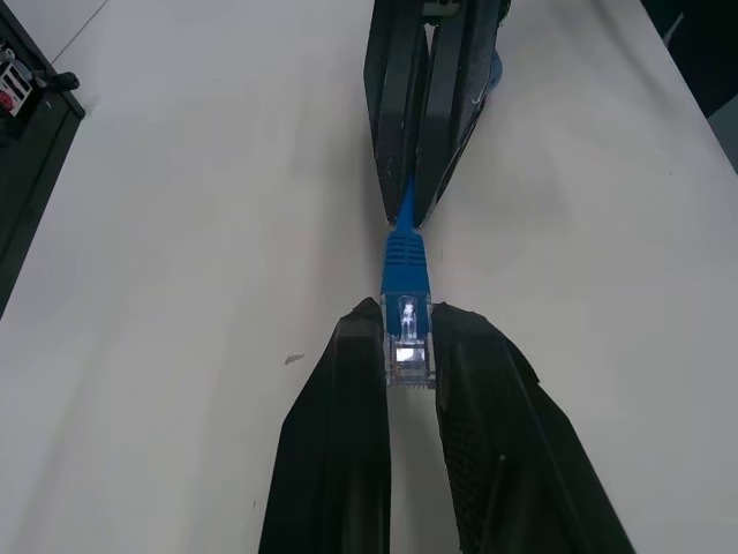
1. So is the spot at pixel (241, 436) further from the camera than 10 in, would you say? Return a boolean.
false
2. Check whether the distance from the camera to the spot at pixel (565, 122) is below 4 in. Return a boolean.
false
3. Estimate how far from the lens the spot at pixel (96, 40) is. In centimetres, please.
31.7 cm
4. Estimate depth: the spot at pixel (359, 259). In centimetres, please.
17.5 cm
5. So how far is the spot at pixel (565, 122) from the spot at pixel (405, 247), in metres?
0.136 m
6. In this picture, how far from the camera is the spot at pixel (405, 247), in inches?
4.4 in
